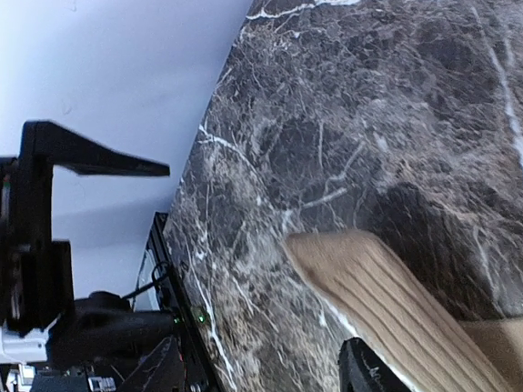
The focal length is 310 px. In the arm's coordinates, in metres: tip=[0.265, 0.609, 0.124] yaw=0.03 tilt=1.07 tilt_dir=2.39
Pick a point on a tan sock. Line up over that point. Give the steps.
Tan sock: at (353, 269)
Going straight down, the gripper lands at: (378, 323)
Offset right in the picture ≈ -0.014 m
Offset up in the picture ≈ 0.027 m
Picture right, in the arm's axes = (cos(yaw), sin(yaw)) = (cos(0.03), sin(0.03)) = (1.000, 0.030)
Picture up, in the arm's axes = (-sin(yaw), cos(yaw)) = (-0.030, 1.000)
Move = offset right · picture right + offset up · picture up = -0.014 · (1.000, 0.030) + 0.027 · (-0.030, 1.000) = (-0.015, 0.027) m
New position = tip + move = (0.265, 0.609) + (-0.015, 0.027) = (0.250, 0.636) m
Distance to move = √((-0.015)² + 0.027²) = 0.031 m
Lined up to begin with (within 0.02 m)? 0.031 ≥ 0.02, so no
